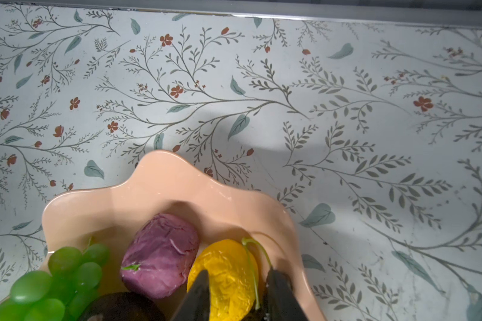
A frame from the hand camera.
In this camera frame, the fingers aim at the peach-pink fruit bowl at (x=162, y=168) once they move up.
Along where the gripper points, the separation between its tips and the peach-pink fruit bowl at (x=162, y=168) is 8.1 cm.
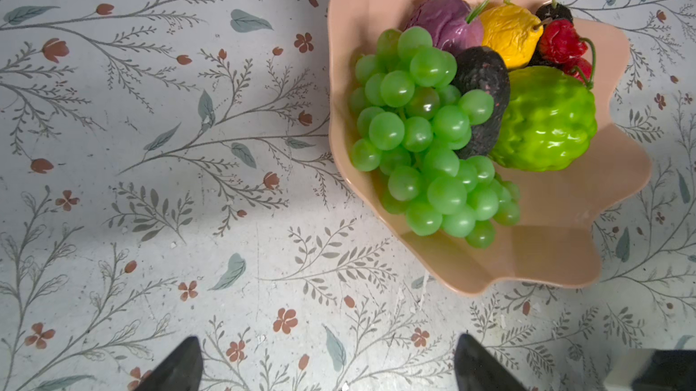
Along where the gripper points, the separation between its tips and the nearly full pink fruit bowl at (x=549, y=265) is 9.3 cm.
